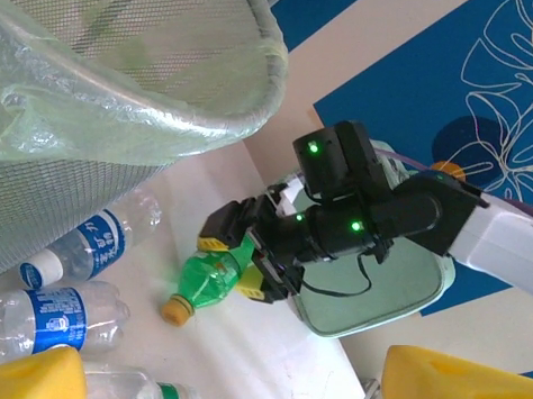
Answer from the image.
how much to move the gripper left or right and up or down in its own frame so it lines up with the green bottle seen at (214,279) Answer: It's 1.6 cm to the left and 20.8 cm down.
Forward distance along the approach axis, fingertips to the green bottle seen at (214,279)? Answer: Roughly 32.9 cm ahead of the tips.
